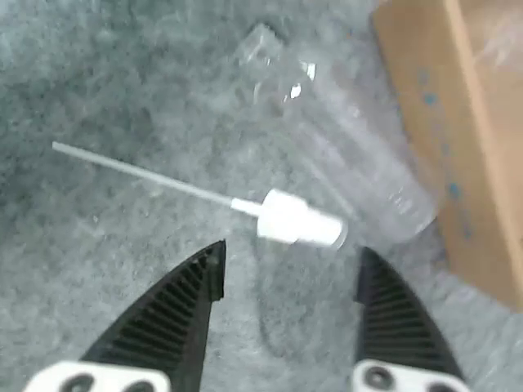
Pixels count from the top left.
What's the depth of the grey tabletop near (99,82) in this frame?
(a) 367 millimetres
(b) 167 millimetres
(b)
What depth does the camera see the point at (219,164) at?
(a) 358 millimetres
(b) 712 millimetres
(c) 1416 millimetres
(d) 180 millimetres
(d)
In this picture, how far from the camera is the point at (182,162)?
(a) 120 millimetres
(b) 261 millimetres
(c) 177 millimetres
(c)
